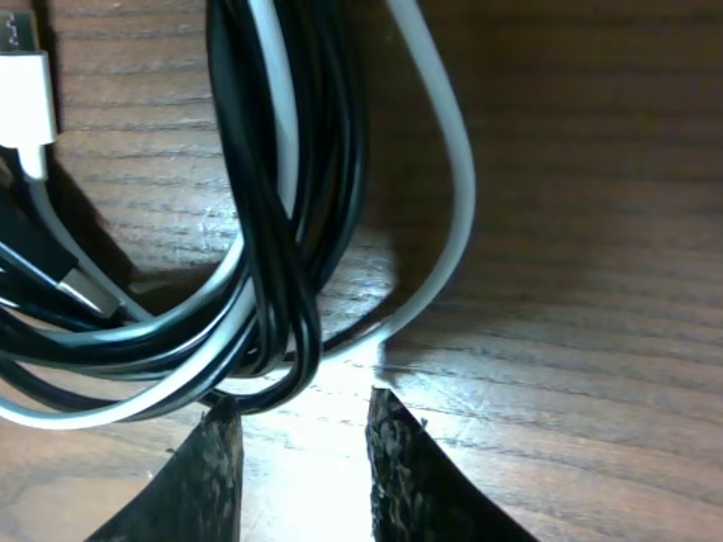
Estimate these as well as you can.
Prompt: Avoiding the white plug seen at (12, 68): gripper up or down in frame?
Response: down

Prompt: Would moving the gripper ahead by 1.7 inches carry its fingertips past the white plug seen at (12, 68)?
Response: yes

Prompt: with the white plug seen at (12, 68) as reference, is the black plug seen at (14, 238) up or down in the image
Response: down

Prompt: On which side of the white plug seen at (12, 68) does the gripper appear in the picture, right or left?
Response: right

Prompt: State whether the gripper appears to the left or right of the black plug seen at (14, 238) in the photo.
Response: right

